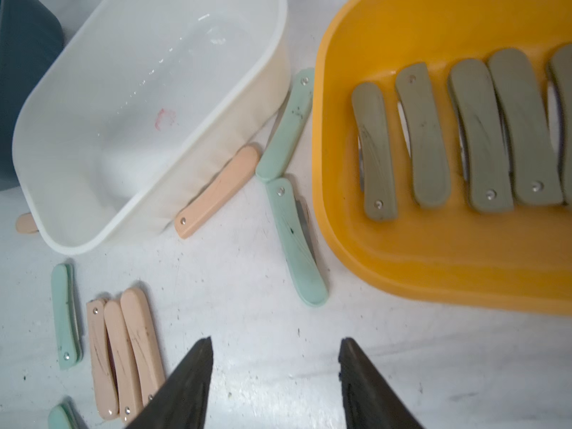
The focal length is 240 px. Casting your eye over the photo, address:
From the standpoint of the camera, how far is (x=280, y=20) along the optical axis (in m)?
0.156

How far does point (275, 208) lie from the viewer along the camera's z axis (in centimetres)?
19.9

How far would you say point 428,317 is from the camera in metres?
0.165

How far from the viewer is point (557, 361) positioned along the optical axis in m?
0.147

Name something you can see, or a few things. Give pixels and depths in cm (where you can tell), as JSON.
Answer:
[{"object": "yellow box", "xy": [405, 274]}, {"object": "counter", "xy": [424, 363], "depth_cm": 16.1}]

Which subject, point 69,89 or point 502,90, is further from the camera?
point 69,89

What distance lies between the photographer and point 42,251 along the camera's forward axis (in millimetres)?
263

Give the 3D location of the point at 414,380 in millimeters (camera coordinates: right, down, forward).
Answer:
(84, 101, 161)

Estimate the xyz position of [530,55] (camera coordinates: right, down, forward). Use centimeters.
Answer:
(16.2, -9.8, 16.7)

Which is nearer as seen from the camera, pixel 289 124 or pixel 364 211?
pixel 364 211

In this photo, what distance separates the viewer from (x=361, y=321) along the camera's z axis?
17.4cm

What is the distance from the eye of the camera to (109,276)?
0.766ft

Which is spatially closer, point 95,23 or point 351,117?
point 351,117

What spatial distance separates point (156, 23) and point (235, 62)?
105 mm

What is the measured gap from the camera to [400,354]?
0.541ft

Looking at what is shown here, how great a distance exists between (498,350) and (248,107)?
8.67 inches

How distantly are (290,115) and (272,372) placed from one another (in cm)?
19.5

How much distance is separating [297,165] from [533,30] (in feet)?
0.549
